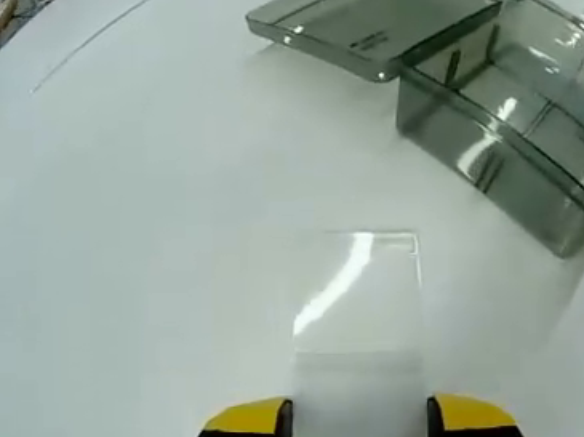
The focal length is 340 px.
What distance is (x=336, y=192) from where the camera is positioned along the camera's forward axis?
0.515 feet

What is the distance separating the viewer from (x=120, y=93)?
0.235 m

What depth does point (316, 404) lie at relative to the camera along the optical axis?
11.7cm

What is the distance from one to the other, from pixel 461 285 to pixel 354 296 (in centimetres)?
4.6

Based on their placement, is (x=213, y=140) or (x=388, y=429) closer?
(x=388, y=429)

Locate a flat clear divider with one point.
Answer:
[359, 288]

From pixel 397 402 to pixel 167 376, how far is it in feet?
0.328

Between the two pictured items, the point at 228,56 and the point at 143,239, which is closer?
the point at 143,239

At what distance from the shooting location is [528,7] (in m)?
0.161

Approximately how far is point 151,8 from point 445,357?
42.6 centimetres

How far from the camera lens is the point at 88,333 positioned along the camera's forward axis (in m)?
0.149

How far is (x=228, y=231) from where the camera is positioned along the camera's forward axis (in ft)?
0.520

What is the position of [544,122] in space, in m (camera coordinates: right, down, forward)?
(0.148, -0.064, 0.156)

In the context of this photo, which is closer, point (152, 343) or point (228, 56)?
point (152, 343)

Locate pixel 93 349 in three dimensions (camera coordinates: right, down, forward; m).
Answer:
(-0.107, 0.063, 0.145)

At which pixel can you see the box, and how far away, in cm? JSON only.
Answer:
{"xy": [496, 172], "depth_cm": 12.4}

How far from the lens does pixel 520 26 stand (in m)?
0.177

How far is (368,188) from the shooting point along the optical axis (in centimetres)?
15.5

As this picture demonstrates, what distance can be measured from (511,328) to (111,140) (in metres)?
0.260
